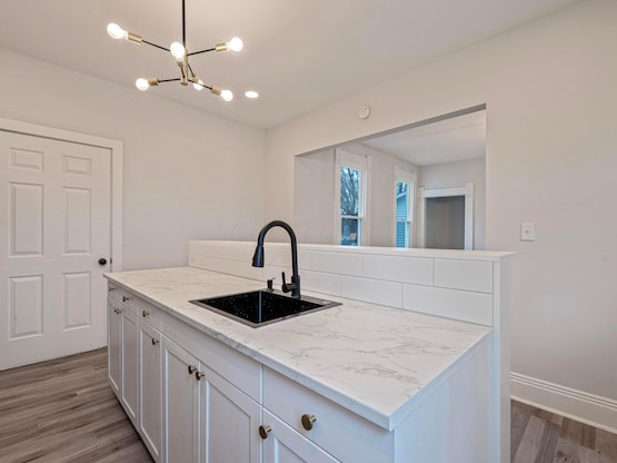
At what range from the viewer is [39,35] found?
7.53ft

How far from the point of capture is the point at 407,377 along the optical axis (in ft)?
2.37

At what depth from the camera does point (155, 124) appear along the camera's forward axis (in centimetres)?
332

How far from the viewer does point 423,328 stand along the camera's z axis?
108cm

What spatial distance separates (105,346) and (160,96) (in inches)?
106

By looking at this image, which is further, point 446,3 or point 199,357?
point 446,3

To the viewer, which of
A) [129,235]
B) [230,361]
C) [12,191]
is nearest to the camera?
[230,361]

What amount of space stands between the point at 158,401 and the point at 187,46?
2.53m

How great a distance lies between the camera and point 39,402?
2056mm

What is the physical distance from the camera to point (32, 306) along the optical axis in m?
2.60

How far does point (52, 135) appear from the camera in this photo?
2.66 m

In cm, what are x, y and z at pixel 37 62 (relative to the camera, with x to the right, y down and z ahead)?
(-238, -148, 261)

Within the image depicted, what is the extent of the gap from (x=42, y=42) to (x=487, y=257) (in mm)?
3446

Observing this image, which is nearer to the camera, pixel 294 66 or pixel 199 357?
pixel 199 357

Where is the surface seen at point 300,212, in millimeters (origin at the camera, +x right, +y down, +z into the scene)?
(-106, -257, 4042)

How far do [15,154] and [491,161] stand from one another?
153 inches

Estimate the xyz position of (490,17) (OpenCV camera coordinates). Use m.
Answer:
(1.25, -1.47, 2.13)

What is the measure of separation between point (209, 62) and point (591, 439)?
3807 mm

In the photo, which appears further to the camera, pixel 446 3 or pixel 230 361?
pixel 446 3

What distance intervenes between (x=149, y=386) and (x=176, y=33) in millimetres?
2432

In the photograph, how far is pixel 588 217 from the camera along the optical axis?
197 centimetres

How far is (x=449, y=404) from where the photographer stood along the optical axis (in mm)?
828

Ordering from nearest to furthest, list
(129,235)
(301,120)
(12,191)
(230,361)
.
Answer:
(230,361)
(12,191)
(129,235)
(301,120)
